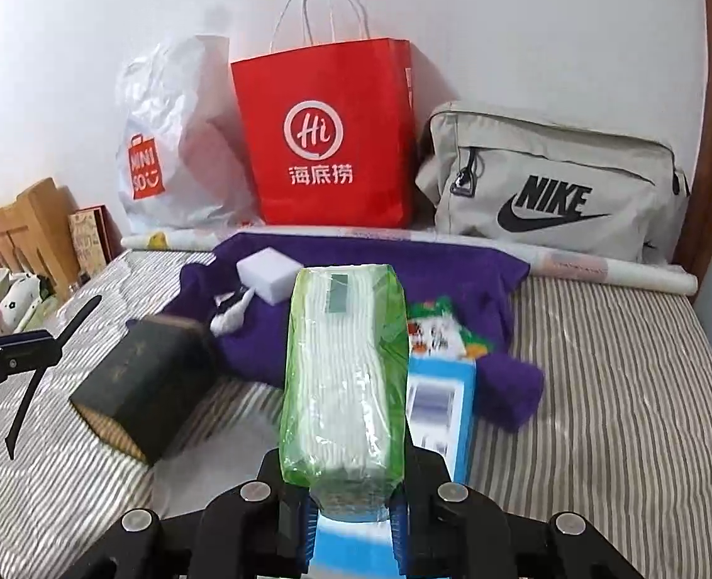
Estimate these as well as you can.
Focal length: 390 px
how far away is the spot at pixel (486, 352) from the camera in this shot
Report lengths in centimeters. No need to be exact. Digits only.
29

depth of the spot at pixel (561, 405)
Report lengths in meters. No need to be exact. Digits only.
0.28

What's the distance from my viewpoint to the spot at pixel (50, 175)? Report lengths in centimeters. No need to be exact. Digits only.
82

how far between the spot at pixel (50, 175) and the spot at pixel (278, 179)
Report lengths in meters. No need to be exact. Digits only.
0.82

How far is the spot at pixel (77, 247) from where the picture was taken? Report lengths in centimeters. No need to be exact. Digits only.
88

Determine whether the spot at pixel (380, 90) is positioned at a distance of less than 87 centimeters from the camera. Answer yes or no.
Yes.

